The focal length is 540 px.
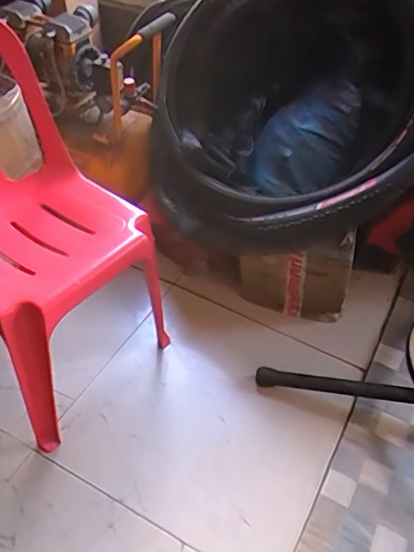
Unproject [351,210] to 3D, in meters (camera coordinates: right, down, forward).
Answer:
(0.311, -0.141, 1.159)

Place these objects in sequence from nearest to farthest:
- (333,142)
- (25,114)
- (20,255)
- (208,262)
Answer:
(20,255), (333,142), (25,114), (208,262)

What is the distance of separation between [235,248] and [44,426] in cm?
60.7

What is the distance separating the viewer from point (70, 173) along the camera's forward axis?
118.7 cm

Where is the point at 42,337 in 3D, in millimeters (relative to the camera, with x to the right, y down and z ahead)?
(-307, 115, 1013)

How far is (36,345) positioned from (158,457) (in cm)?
41.1

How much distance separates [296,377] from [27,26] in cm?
115.4

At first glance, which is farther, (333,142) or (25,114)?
(25,114)

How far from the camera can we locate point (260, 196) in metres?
1.299

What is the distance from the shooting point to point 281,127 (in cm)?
134.6

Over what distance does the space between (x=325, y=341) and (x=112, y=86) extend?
2.863 ft

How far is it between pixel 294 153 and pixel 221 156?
199mm

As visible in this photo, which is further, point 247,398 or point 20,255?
point 247,398

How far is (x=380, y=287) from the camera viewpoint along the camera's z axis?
5.198ft

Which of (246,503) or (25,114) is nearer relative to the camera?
(246,503)

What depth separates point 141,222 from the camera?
44.08 inches

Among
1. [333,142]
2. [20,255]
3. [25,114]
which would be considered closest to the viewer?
[20,255]

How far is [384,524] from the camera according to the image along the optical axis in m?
1.124

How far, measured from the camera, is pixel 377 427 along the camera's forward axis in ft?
4.119

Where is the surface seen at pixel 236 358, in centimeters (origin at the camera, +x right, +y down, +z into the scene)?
(7.7, 21.2, 140.4)

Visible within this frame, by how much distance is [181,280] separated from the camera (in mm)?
1558

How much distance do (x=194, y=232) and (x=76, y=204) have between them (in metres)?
0.348

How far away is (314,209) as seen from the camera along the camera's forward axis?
118.1 centimetres
